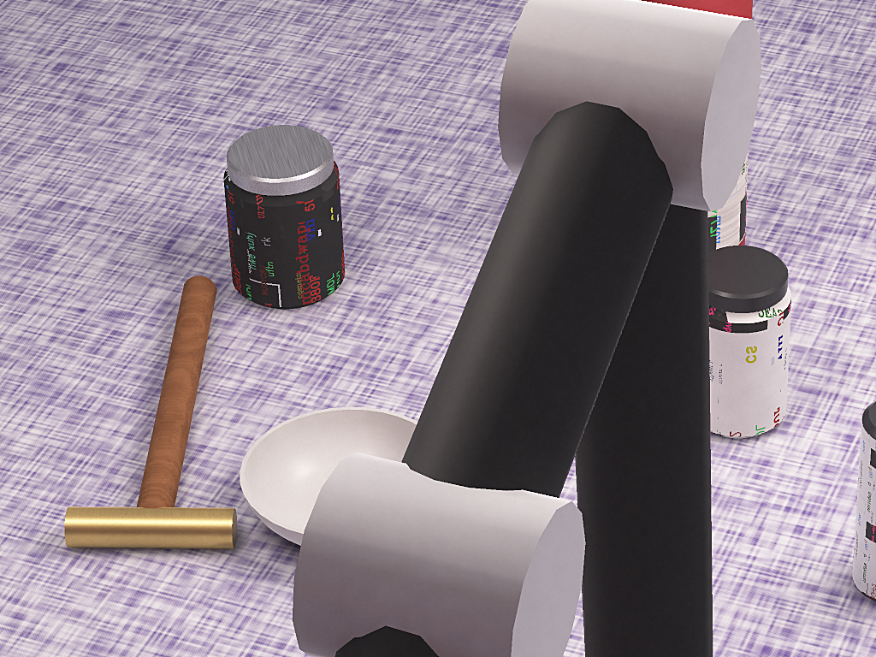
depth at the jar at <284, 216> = 7.1 ft
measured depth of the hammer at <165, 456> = 6.7 ft
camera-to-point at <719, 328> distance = 6.6 ft
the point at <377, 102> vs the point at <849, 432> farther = the point at <377, 102>
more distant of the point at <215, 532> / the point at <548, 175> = the point at <215, 532>
